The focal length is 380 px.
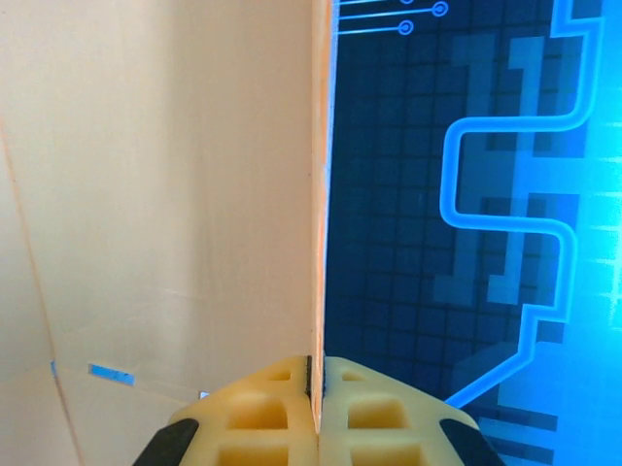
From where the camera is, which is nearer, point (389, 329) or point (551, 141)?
point (551, 141)

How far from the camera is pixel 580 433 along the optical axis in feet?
1.456

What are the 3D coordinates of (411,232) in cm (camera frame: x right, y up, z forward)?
(12.6, 0.6, 48.4)

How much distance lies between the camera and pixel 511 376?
462 millimetres

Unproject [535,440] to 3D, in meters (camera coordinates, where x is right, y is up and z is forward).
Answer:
(0.273, -0.248, 0.459)

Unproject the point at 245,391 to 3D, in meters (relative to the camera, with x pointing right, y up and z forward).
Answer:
(-0.013, -0.029, 0.072)

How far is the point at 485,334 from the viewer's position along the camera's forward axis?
0.467 m

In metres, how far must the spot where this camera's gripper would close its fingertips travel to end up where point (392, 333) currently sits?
0.432

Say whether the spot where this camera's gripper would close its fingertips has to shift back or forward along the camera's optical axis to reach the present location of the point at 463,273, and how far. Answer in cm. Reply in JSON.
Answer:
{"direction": "forward", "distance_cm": 37.6}

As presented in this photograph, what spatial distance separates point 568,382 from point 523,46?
1.297ft

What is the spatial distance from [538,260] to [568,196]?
0.260 feet

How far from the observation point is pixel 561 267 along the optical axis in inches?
17.19

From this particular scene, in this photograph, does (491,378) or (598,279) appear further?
(491,378)

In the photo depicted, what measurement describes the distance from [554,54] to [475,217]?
199 millimetres

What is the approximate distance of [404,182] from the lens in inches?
18.95

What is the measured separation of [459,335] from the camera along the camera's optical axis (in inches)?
18.78

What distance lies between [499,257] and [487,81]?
0.210m

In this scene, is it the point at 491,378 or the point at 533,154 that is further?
the point at 491,378

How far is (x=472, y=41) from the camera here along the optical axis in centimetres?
44.4

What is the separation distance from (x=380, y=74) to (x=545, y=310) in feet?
1.148

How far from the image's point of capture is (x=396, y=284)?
1.625 feet

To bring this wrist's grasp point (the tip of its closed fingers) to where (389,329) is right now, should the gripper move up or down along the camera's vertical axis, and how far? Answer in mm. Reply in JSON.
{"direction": "down", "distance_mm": 88}

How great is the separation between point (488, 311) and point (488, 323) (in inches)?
0.62

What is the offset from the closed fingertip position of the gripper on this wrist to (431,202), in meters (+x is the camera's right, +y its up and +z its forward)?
(0.147, 0.078, 0.380)

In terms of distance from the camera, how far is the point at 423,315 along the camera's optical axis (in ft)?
1.602
